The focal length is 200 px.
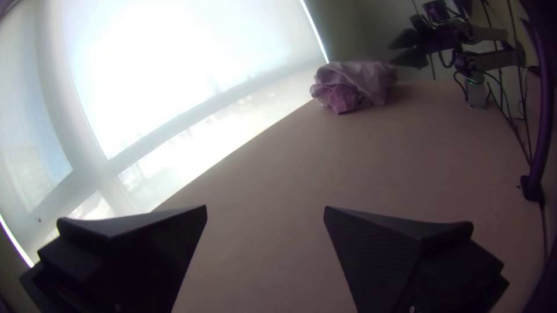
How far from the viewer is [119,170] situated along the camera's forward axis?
54.5cm

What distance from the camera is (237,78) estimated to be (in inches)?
31.73

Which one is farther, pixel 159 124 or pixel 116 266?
pixel 159 124

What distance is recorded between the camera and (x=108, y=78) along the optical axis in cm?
48.7

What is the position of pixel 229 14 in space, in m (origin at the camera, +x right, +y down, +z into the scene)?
(-0.160, -0.669, 0.733)

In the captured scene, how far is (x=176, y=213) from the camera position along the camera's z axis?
0.255 feet

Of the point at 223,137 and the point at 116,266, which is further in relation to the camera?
the point at 223,137

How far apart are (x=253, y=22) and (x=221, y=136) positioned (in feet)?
1.96

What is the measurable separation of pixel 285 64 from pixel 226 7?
1.422 feet

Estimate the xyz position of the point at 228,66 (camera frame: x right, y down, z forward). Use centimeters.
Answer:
(-15.2, -39.5, 77.2)

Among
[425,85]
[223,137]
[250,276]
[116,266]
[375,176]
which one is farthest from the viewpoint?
[223,137]

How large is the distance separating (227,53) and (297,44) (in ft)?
1.57

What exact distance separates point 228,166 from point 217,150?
0.30 metres

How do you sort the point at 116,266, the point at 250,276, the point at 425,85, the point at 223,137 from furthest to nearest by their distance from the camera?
the point at 223,137
the point at 425,85
the point at 250,276
the point at 116,266

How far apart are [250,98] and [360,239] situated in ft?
2.78

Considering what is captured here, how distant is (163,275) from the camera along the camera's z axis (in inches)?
2.45

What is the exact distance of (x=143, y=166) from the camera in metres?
0.60

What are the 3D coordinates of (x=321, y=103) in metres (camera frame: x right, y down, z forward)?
(0.193, -0.194, 0.645)

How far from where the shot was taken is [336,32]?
103.0cm

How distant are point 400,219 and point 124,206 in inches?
29.22

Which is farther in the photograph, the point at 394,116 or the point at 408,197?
the point at 394,116

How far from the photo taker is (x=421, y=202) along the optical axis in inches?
6.87

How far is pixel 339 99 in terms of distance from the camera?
53.3cm
